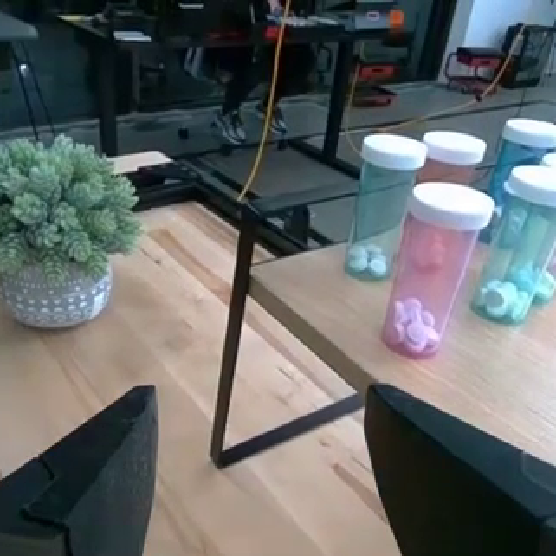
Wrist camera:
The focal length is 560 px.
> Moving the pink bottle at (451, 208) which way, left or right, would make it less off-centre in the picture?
left
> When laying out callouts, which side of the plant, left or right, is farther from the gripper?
left
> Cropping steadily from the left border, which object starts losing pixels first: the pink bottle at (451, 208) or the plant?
the plant
